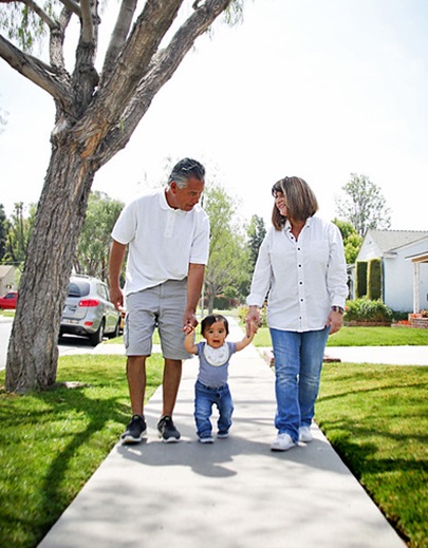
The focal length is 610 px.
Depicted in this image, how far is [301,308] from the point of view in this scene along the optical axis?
4282mm

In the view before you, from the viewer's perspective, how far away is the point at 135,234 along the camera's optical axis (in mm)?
4526

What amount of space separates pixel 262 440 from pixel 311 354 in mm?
732

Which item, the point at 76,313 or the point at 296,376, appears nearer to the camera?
the point at 296,376

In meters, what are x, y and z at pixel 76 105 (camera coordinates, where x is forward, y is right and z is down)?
(6.88, -1.53, -1.88)

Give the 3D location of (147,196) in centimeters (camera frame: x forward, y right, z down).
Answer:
(455, -49, -57)

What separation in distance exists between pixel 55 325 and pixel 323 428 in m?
3.25

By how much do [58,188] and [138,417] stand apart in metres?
3.25

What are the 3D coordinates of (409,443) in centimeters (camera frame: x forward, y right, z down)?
(414, 133, 116)

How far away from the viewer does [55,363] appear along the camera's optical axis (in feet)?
22.5

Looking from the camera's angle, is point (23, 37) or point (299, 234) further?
point (23, 37)

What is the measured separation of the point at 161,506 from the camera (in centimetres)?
299

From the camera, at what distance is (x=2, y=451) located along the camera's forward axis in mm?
3872

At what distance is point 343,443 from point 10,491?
229 centimetres

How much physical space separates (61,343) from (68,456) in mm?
12185

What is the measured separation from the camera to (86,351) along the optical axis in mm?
13498

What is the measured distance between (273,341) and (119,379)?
13.3 ft

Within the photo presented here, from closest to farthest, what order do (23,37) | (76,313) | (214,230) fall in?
(23,37) < (76,313) < (214,230)

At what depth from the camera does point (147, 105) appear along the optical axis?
24.0 feet

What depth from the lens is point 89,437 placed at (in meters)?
4.36

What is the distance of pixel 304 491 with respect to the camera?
10.6ft

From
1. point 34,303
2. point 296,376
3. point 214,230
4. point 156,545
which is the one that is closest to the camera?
point 156,545

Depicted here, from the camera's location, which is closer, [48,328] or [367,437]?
[367,437]
